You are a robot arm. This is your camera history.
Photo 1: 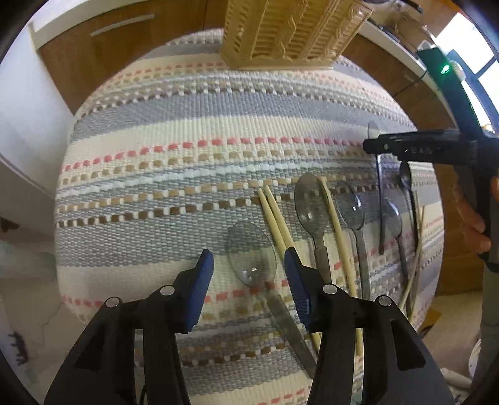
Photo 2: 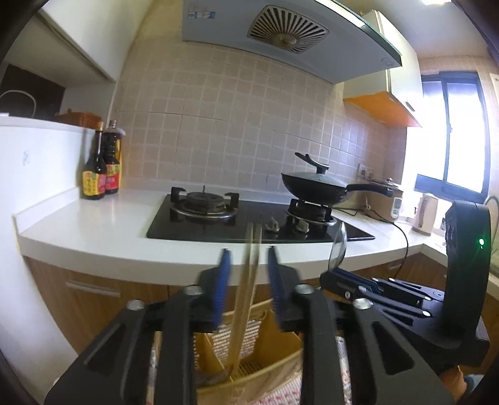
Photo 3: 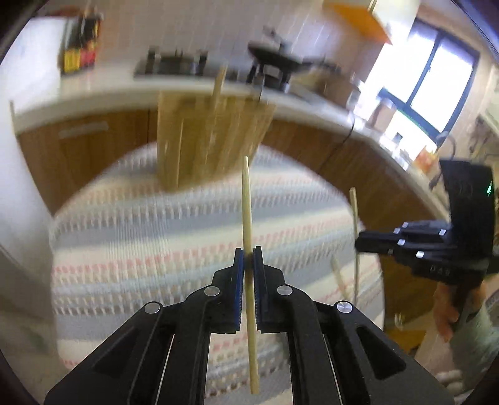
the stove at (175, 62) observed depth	0.475m.
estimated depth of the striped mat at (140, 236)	0.225m.
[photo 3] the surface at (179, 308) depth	0.071m.
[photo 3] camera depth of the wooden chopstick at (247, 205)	0.134m.
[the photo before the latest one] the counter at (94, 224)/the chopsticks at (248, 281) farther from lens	The counter.
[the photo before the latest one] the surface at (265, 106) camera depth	0.846m.
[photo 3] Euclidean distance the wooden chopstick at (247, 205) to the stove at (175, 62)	0.646m.
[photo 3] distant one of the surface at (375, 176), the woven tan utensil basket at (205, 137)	The surface at (375, 176).
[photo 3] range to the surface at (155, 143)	0.439m.
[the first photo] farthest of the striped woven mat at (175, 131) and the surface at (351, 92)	The surface at (351, 92).
